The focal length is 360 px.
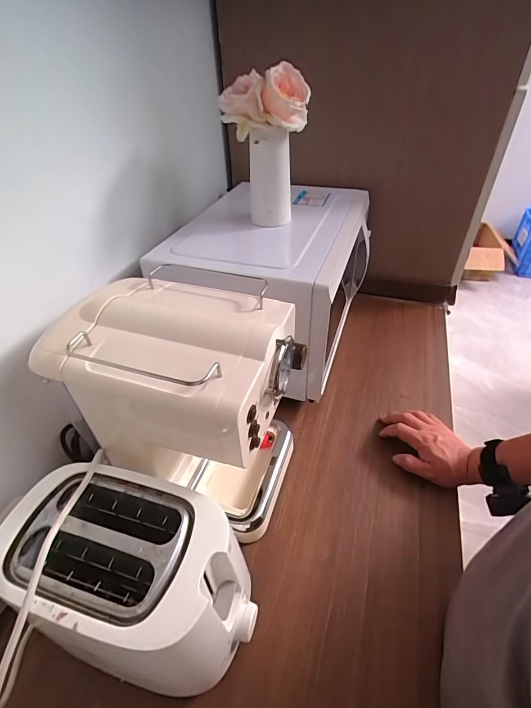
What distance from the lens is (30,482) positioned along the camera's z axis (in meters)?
0.515

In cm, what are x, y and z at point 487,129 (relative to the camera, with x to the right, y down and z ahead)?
(58.7, -59.3, 94.1)

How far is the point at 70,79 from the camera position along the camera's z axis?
0.665 meters

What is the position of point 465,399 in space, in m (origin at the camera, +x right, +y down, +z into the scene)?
(0.937, 0.215, 1.671)

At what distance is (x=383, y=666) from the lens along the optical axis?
15.52 inches

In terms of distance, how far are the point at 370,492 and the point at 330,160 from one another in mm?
664

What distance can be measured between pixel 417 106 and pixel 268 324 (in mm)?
759

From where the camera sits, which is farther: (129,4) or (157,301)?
(129,4)

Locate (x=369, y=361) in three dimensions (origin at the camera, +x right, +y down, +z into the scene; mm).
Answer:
(225, 15, 774)

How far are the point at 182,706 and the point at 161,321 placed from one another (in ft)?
1.350

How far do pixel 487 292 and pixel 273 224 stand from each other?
7.525 ft

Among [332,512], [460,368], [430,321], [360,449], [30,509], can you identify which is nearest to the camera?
[30,509]

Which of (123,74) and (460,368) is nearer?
(123,74)

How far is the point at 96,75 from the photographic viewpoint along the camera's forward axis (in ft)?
2.167

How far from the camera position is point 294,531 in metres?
0.513

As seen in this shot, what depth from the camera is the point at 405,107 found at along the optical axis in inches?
31.54

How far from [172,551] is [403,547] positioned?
12.87 inches

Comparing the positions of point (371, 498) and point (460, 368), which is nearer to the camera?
point (371, 498)

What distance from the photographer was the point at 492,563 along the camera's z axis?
0.994 feet

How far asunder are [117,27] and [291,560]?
2.846 feet

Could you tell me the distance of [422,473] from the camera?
548mm

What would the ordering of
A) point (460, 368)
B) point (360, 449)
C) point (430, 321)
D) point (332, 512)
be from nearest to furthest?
point (332, 512), point (360, 449), point (430, 321), point (460, 368)

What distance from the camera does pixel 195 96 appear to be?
0.685 m
